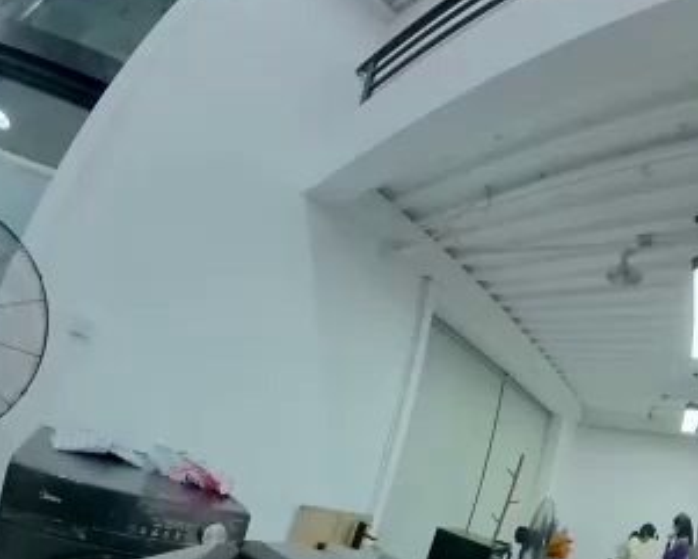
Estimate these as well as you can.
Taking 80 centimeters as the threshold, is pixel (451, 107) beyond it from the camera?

Yes.

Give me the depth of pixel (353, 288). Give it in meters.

2.167 meters.

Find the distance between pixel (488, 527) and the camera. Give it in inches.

132.9 inches.

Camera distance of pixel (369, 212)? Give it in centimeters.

227.1 centimeters.

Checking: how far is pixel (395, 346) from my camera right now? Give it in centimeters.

235.6 centimeters.

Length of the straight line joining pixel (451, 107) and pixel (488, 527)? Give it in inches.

159.7 inches.

